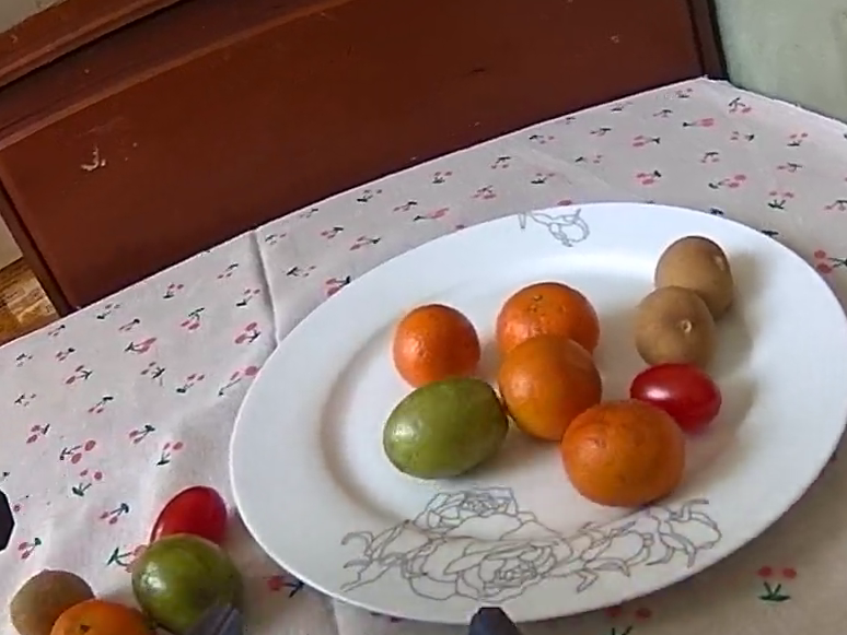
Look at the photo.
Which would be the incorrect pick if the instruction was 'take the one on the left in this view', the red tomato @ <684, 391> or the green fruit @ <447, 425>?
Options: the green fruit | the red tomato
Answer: the red tomato
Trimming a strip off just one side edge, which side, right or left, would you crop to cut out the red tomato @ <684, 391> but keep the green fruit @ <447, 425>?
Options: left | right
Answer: right
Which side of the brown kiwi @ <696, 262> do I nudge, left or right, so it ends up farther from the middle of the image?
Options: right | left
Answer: left
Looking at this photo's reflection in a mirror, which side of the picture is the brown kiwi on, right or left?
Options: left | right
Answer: left
